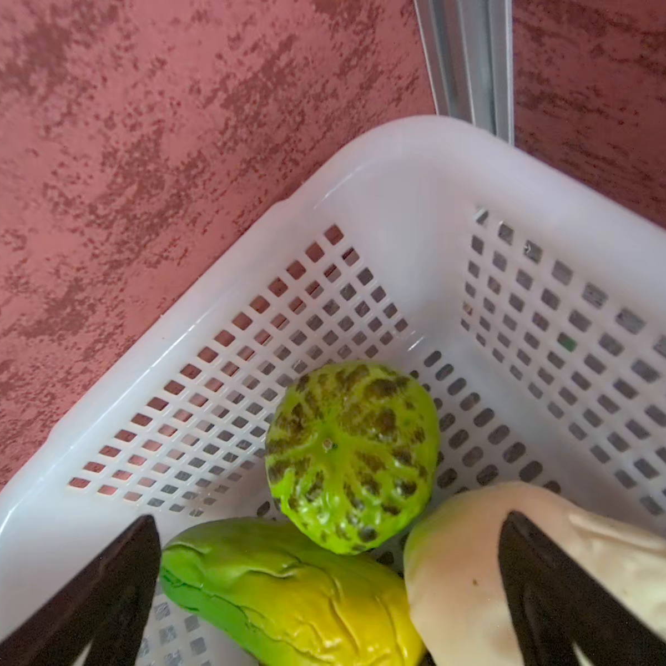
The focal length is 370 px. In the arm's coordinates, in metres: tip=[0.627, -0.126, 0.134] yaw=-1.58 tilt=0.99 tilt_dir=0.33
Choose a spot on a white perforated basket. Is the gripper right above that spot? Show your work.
White perforated basket: pixel (627, 380)
Spot straight below the gripper: (383, 529)
Gap right in the picture ≈ 0.083 m
Gap up in the picture ≈ 0.038 m
Picture right, in the arm's axes = (cos(yaw), sin(yaw)) = (cos(-1.58), sin(-1.58)) = (-0.009, -1.000)
Picture up, in the arm's axes = (-sin(yaw), cos(yaw)) = (1.000, -0.009)
Move = gap right × picture right + gap up × picture up = 0.083 × (-0.009, -1.000) + 0.038 × (1.000, -0.009) = (0.037, -0.083) m
Goal = tip + move = (0.627, -0.126) + (0.037, -0.083) = (0.664, -0.209) m
Length of the move = √(0.037² + (-0.083)²) = 0.091 m
Lined up (within 0.02 m)? 0.091 ≥ 0.02, so no
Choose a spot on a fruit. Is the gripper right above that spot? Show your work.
Fruit: pixel (354, 426)
Spot straight below the gripper: (383, 529)
Gap right in the picture ≈ -0.005 m
Gap up in the picture ≈ 0.033 m
Picture right, in the arm's axes = (cos(yaw), sin(yaw)) = (cos(-1.58), sin(-1.58)) = (-0.009, -1.000)
Picture up, in the arm's axes = (-sin(yaw), cos(yaw)) = (1.000, -0.009)
Move = gap right × picture right + gap up × picture up = -0.005 × (-0.009, -1.000) + 0.033 × (1.000, -0.009) = (0.033, 0.005) m
Goal = tip + move = (0.627, -0.126) + (0.033, 0.005) = (0.660, -0.121) m
Length of the move = √(0.033² + 0.005²) = 0.033 m
Lined up (within 0.02 m)? 0.033 ≥ 0.02, so no
